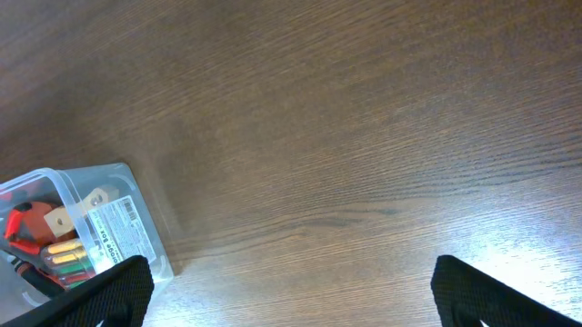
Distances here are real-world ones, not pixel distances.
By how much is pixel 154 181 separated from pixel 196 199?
0.060 meters

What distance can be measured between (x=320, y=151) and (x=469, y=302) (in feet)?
0.762

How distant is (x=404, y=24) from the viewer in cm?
26.4

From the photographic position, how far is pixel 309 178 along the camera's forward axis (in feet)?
1.017

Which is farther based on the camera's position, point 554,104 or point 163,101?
point 163,101

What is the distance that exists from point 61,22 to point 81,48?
0.040m

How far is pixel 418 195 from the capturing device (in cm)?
28.7

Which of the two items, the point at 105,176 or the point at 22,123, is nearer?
the point at 105,176

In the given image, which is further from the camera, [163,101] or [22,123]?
[22,123]

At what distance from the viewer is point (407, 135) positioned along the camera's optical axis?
0.280 m

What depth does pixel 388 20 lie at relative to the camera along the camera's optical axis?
0.267 metres

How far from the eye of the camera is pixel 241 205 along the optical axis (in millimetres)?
335

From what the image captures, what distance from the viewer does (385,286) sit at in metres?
0.311

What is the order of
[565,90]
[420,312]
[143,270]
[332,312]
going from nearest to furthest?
[143,270], [565,90], [420,312], [332,312]

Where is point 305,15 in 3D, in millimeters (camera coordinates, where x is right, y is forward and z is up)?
(16, 283, 141)

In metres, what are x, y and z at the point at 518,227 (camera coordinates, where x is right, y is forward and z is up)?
(0.214, 0.271, -0.061)

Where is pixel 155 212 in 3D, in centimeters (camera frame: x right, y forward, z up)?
(-16.4, 36.4, -6.2)

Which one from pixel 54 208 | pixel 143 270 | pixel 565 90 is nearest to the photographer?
pixel 143 270

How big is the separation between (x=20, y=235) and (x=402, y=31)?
0.553 m

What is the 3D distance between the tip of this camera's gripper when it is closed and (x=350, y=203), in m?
0.220

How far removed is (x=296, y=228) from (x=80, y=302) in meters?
0.267

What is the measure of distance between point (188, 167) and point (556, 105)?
35.9 cm

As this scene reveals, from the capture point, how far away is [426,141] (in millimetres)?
277

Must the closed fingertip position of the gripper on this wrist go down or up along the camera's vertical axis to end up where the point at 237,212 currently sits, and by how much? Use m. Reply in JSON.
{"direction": "down", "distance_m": 0.022}

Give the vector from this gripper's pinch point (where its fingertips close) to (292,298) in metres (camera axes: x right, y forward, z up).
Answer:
(0.005, 0.245, -0.123)

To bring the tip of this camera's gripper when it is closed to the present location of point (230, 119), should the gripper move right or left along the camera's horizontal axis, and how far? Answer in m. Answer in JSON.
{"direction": "left", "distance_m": 0.062}

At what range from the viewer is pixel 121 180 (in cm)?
34.2
